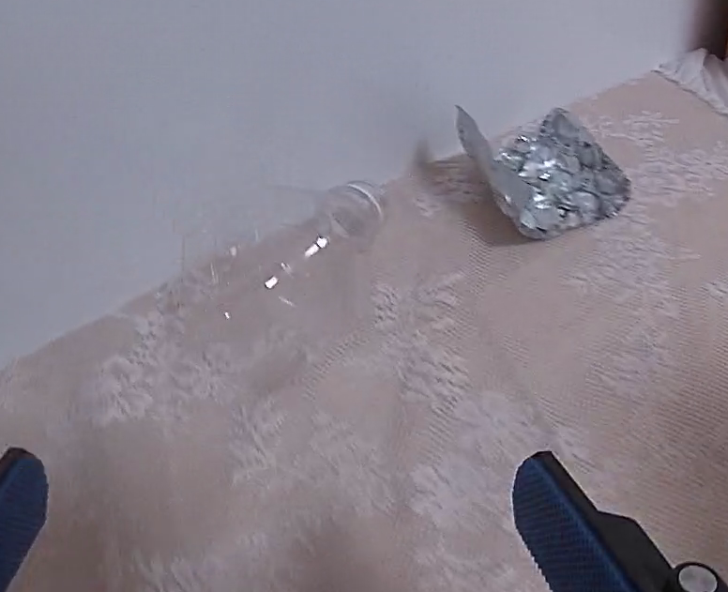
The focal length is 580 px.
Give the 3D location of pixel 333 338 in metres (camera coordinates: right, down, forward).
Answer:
(-0.013, 0.018, 0.252)

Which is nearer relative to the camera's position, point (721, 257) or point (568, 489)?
point (568, 489)

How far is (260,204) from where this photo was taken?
0.938 ft

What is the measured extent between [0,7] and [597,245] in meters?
0.29

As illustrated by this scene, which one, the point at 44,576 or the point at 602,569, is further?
the point at 44,576

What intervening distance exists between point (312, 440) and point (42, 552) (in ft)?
0.40

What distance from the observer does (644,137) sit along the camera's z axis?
0.33m

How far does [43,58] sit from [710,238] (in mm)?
328

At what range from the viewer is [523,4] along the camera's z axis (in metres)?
0.29

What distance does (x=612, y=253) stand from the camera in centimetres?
27.0

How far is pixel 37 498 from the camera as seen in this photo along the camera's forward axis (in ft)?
0.30

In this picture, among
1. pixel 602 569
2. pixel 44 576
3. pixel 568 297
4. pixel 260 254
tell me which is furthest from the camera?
pixel 260 254

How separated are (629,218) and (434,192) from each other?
0.11 metres

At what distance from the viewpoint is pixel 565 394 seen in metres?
0.22

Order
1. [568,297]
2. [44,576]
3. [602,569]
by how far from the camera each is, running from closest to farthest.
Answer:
[602,569] < [44,576] < [568,297]

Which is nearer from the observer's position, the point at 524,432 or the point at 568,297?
the point at 524,432

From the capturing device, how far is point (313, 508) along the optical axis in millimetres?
202

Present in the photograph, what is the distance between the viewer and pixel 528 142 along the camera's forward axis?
12.64 inches

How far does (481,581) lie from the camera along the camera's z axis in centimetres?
17.9

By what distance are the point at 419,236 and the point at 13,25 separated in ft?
0.69

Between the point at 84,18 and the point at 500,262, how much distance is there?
8.36 inches

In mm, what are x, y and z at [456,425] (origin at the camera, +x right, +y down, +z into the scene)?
(37, 50, 220)

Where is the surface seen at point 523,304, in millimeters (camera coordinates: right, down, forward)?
(73, 4, 255)
